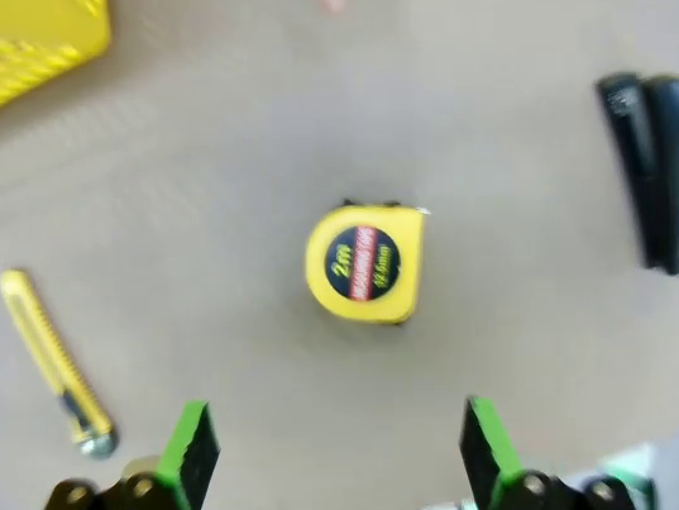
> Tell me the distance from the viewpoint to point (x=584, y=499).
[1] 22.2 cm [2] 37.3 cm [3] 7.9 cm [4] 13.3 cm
3
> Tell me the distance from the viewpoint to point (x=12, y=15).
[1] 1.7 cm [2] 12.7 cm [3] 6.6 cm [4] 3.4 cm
2
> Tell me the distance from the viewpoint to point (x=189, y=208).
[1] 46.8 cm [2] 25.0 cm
2
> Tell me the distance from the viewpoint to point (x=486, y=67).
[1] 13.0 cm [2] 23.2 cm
2
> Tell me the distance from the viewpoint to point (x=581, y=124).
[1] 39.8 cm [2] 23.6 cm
2
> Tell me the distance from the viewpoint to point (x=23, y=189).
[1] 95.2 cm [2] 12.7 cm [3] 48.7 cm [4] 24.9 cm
4
